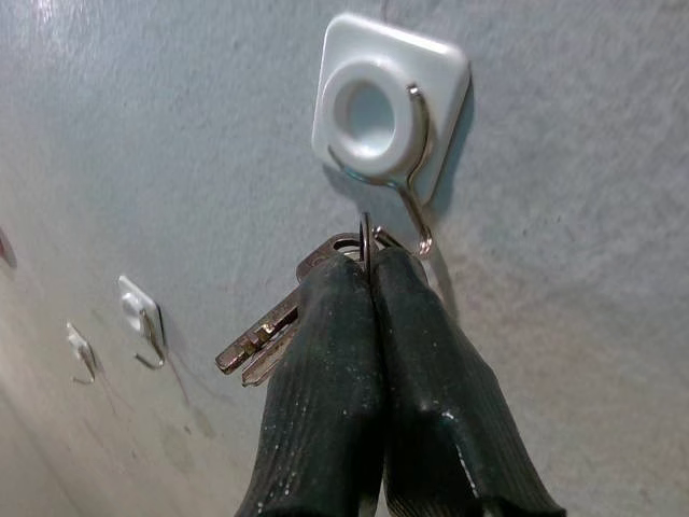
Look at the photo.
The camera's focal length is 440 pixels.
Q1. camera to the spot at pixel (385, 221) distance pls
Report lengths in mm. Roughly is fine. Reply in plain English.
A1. From the viewpoint of this photo, the spot at pixel (385, 221) is 130 millimeters away.

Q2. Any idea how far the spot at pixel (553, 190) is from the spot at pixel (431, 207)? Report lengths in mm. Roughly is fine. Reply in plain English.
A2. Straight-line distance, the spot at pixel (553, 190) to the spot at pixel (431, 207): 33 millimeters.

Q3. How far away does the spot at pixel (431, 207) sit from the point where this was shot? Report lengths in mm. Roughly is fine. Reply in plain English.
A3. In this image, the depth of the spot at pixel (431, 207) is roughly 119 millimeters.

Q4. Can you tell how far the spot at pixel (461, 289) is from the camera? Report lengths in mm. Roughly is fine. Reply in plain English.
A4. The camera is separated from the spot at pixel (461, 289) by 123 millimeters.

